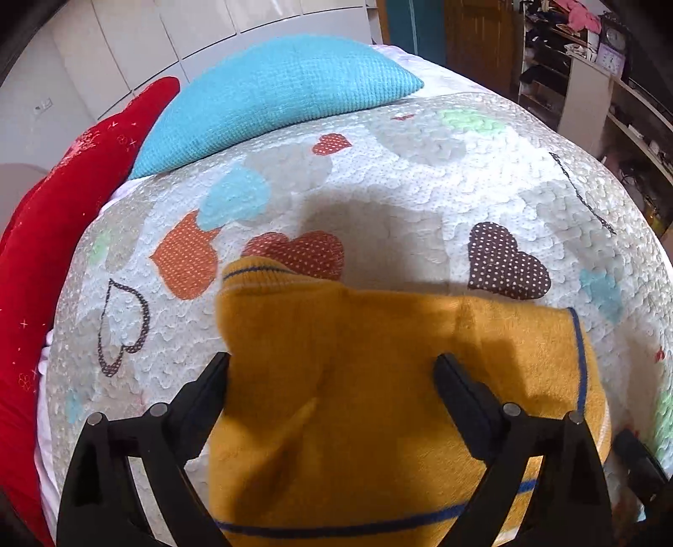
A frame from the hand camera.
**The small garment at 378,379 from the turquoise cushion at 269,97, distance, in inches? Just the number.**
13.0

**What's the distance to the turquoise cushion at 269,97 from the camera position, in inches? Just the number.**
10.2

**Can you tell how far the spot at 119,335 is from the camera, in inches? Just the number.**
8.0

